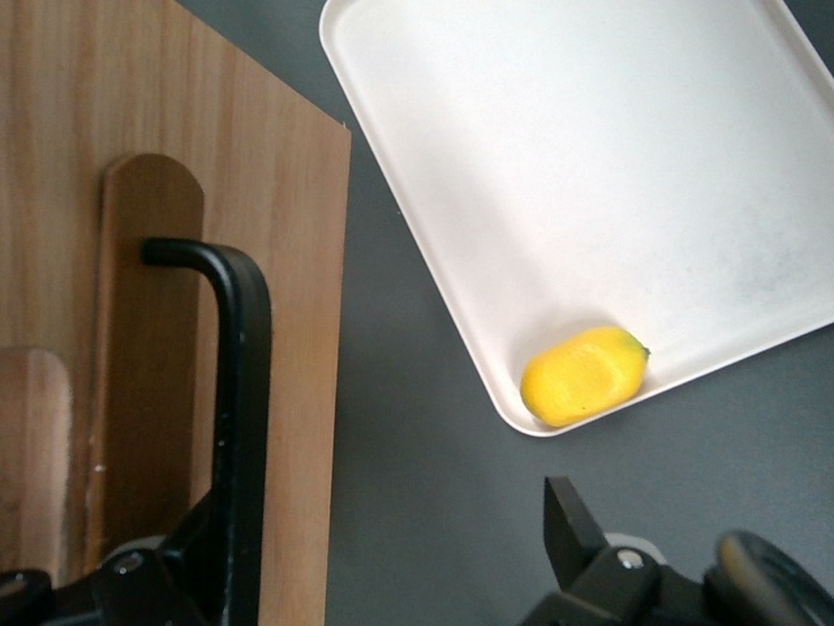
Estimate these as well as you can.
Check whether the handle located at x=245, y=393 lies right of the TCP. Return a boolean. false
